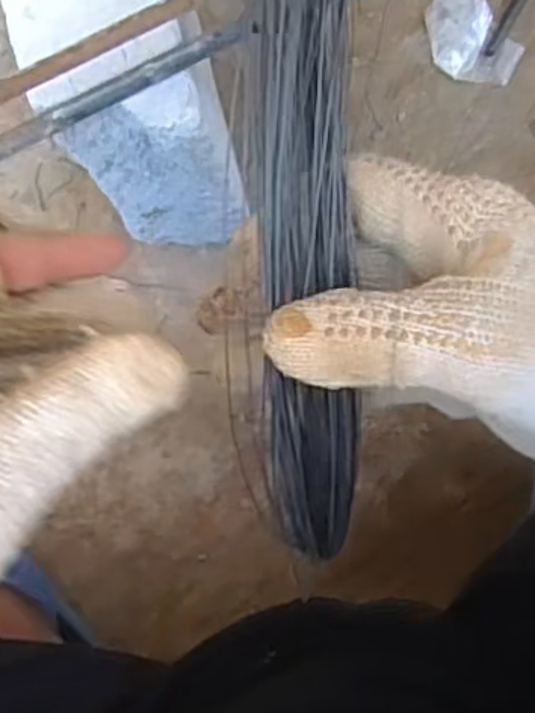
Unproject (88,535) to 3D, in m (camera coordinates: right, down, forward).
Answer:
(-0.115, 0.115, 0.579)

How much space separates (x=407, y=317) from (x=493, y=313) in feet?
0.076

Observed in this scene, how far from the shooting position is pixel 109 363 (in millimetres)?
200

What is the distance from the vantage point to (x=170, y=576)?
578mm

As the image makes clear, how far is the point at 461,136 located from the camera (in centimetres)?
55.9

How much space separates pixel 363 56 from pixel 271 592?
361 millimetres

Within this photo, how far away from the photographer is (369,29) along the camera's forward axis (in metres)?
0.557

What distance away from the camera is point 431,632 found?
36.5 cm

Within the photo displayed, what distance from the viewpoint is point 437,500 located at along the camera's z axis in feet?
1.850

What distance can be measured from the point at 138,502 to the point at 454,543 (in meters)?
0.208

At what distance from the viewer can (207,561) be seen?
1.887 ft

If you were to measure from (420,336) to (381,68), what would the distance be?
390 millimetres

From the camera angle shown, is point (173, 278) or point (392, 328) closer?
point (392, 328)

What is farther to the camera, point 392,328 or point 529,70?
point 529,70

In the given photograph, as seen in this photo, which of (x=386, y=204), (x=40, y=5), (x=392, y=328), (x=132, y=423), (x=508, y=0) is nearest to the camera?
(x=132, y=423)

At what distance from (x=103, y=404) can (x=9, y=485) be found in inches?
1.03

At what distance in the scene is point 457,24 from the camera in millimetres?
548

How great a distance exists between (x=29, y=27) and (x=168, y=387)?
241 mm

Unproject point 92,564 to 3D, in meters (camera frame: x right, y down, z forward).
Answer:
(-0.112, 0.133, 0.578)

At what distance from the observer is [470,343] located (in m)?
0.216

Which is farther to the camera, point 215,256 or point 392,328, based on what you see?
point 215,256

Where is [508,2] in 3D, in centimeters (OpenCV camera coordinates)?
(16.4, -24.0, 54.7)

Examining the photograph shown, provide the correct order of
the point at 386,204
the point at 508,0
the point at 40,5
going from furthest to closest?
the point at 508,0
the point at 40,5
the point at 386,204
